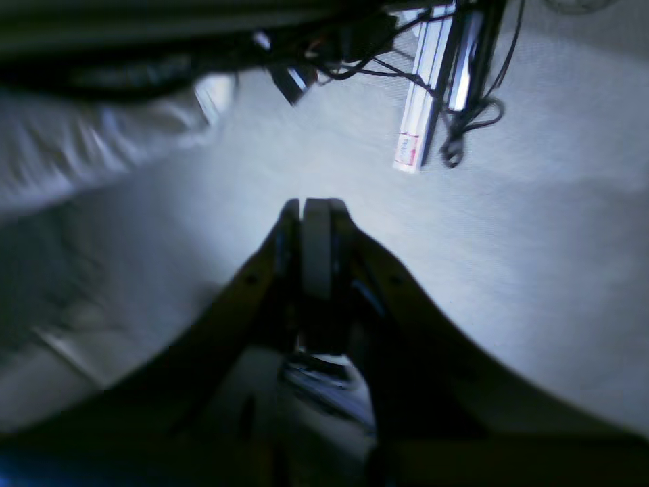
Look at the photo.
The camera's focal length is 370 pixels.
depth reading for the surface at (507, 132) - 21 cm
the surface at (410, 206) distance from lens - 25 cm
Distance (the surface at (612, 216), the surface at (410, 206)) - 11 cm
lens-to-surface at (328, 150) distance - 26 cm
